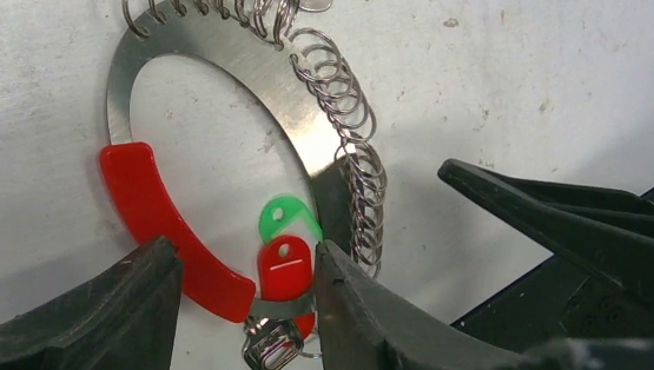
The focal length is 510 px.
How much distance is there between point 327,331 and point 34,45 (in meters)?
0.115

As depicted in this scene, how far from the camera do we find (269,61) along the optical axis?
0.191 metres

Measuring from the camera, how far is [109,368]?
7.9cm

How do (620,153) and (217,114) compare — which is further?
(620,153)

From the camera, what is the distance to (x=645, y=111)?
405 millimetres

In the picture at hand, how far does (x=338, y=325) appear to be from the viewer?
100mm

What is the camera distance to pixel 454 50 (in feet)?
0.848

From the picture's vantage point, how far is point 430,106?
9.95 inches

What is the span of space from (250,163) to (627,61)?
308mm

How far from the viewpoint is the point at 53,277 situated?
15.0cm

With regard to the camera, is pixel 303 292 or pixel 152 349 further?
pixel 303 292

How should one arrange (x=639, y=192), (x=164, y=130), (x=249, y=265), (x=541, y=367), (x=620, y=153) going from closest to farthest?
(x=541, y=367) → (x=164, y=130) → (x=249, y=265) → (x=620, y=153) → (x=639, y=192)

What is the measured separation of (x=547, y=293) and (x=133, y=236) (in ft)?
0.925

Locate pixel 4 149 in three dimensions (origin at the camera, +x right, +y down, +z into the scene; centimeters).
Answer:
(-9.3, -1.1, 13.7)

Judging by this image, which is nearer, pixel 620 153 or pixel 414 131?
pixel 414 131

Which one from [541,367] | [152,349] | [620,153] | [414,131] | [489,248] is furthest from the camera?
[620,153]

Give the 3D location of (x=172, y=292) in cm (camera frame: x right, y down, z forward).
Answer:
(-4.2, 2.9, 13.3)

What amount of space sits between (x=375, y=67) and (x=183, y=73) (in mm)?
91

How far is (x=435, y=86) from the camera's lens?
0.831 feet

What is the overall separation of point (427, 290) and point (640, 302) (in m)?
0.115

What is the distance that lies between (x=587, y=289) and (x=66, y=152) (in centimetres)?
20.7

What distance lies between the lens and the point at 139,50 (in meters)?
0.158

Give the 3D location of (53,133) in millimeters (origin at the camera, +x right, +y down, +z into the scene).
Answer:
(-83, -16, 145)
